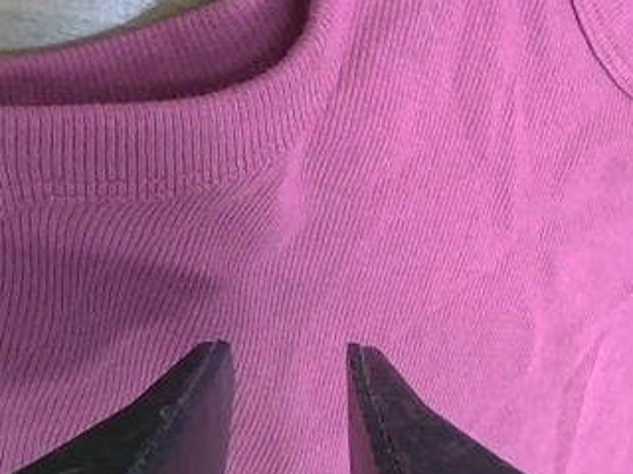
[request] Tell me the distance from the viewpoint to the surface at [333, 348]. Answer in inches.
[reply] 7.6 in
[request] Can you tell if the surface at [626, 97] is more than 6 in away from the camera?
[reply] yes
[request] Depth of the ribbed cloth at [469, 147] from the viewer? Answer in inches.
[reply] 7.7 in
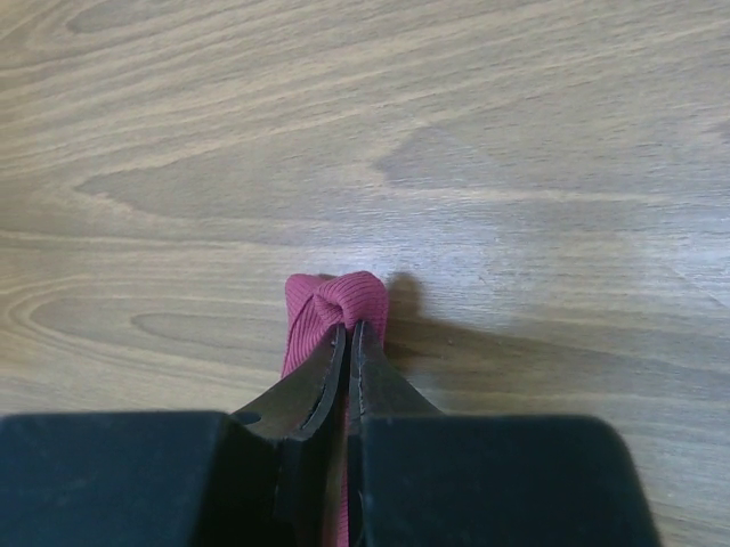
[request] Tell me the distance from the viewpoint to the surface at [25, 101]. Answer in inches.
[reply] 10.9 in
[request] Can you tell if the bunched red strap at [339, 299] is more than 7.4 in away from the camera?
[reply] no
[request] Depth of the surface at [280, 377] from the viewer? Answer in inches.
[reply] 7.7 in
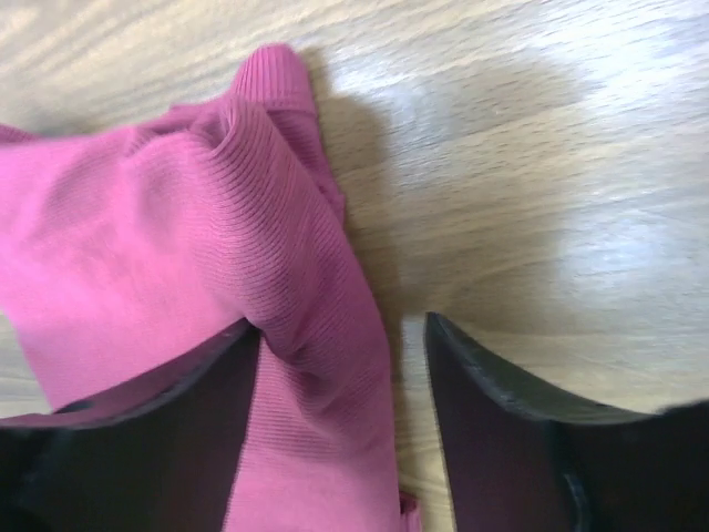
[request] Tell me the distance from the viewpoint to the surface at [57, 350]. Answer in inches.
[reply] 8.0 in
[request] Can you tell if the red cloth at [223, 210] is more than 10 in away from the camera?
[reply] no
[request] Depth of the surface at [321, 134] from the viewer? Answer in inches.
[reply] 5.8 in
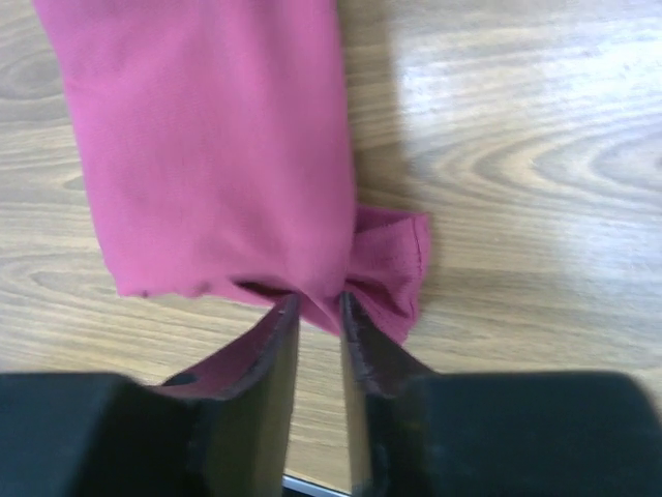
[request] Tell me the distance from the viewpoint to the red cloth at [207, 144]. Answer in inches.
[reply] 7.6 in
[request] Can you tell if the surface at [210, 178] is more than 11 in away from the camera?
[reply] no
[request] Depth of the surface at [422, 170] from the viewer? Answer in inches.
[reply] 6.8 in
